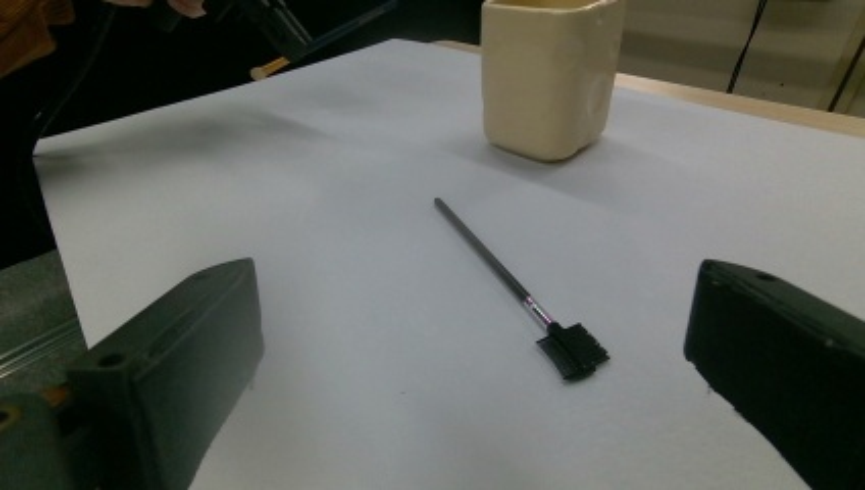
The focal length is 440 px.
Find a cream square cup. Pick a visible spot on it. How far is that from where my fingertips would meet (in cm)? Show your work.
Where the fingertips would meet: pixel (466, 270), depth ≈ 11.2 cm
Cream square cup: pixel (551, 39), depth ≈ 28.4 cm
Ahead = object depth − fingertip depth = 28.4 − 11.2 = 17.2 cm
Right of the fingertips ≈ 6.9 cm
Down from the fingertips ≈ -13.8 cm
Straight-line distance = √(ahead² + right² + down²) = √(17.2² + 6.9² + (-13.8)²) = 23.1 cm
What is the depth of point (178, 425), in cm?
6.1
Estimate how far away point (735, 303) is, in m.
0.078
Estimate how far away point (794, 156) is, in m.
0.327
